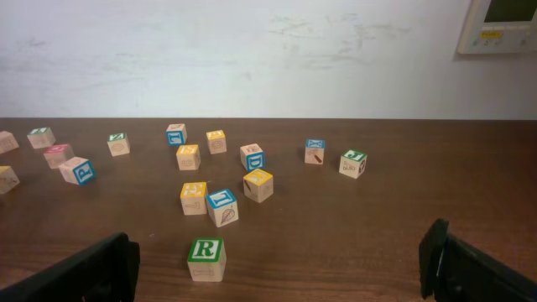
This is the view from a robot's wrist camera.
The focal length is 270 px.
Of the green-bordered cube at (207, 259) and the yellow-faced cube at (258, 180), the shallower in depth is the green-bordered cube.
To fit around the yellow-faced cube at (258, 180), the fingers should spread 41 mm.
